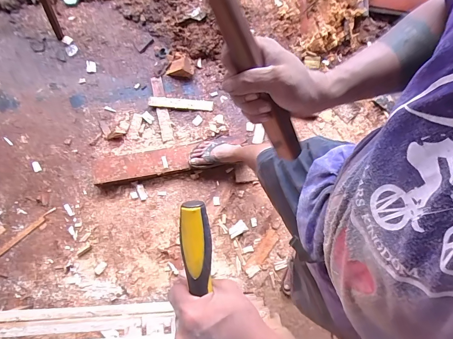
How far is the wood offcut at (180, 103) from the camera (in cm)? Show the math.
Endpoints: (148, 101), (213, 106)
Physical size ≈ 30.5 cm
Size in the image = √((213 − 148)² + (106 − 101)²) = 65 px
Focal length ≈ 290 px
Depth = focal length × physical size ÷ size in the image = 290 × 30.5 ÷ 65 = 136.1 cm
